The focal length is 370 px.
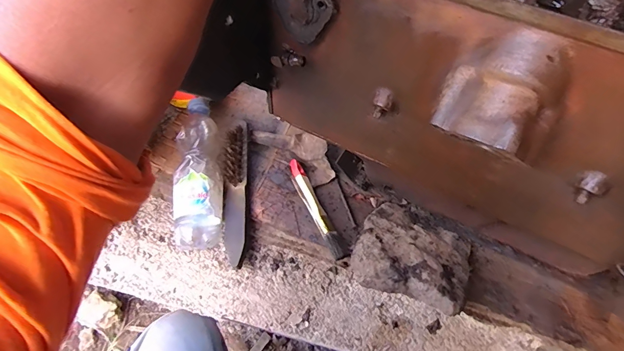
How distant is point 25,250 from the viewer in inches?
6.04

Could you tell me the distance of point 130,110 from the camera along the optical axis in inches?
6.90

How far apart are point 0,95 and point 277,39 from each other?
0.28m

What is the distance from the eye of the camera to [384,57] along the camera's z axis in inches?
13.38

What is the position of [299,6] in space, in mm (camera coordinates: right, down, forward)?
(-13, -170, 371)

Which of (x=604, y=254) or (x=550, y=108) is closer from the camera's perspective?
(x=550, y=108)

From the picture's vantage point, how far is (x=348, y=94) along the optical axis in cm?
39.4

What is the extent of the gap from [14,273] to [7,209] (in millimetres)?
28

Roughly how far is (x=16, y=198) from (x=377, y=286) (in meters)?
0.39

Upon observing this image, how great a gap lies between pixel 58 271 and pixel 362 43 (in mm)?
286

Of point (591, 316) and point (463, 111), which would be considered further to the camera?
point (591, 316)

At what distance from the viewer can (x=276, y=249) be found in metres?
0.54

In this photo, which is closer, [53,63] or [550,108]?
[53,63]

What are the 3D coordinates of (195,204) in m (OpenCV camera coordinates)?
(-0.158, 0.040, 0.501)

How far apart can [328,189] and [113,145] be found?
16.23 inches

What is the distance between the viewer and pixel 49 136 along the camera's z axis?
151mm

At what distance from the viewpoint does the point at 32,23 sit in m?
0.14

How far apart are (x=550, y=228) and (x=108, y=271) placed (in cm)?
59.7

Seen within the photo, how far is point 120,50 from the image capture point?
15.9 centimetres

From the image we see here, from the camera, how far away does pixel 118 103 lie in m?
0.17

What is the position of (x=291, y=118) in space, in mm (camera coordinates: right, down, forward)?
(-26, -73, 473)

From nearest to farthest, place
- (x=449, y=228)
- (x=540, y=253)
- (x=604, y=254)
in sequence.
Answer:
(x=604, y=254) → (x=540, y=253) → (x=449, y=228)

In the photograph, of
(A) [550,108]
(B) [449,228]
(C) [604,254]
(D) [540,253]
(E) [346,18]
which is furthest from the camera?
(B) [449,228]
